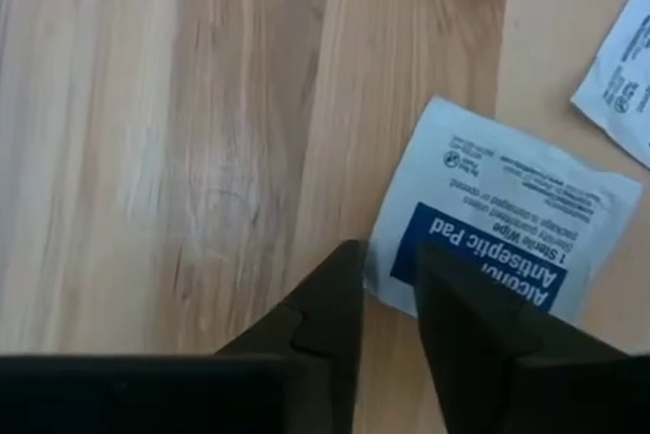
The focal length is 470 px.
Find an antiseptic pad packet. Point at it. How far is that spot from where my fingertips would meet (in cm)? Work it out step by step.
Where the fingertips would meet: at (391, 264), depth ≈ 11.0 cm
Antiseptic pad packet: at (504, 229), depth ≈ 9.9 cm
Forward = object depth - fingertip depth = 9.9 - 11.0 = -1.1 cm
Right of the fingertips ≈ 2.3 cm
Down from the fingertips ≈ -0.9 cm
Distance = sqrt(forward^2 + right^2 + down^2) = sqrt((-1.1)^2 + 2.3^2 + (-0.9)^2) = 2.7 cm
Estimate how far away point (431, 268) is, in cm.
9.0
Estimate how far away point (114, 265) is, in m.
0.100
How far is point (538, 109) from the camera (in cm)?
9.9
